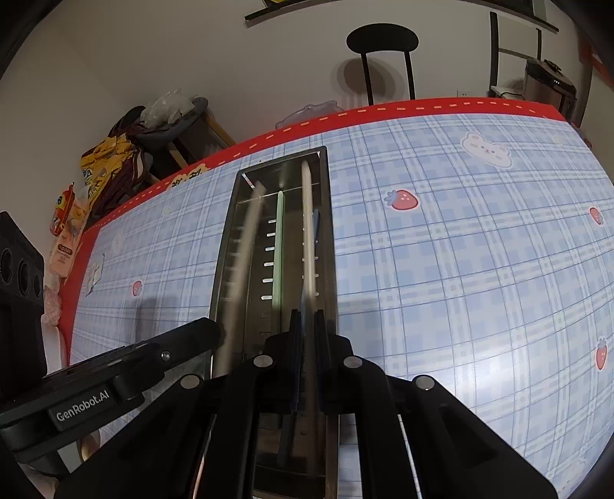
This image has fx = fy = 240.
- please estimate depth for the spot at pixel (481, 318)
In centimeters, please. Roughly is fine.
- 14 centimeters.
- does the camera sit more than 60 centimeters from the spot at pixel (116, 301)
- No.
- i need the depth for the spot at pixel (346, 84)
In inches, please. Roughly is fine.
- 33 inches.
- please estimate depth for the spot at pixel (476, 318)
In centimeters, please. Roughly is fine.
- 14 centimeters.
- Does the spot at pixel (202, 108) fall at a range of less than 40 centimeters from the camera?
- No.
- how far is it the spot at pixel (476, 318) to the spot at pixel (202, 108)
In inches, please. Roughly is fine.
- 41 inches.
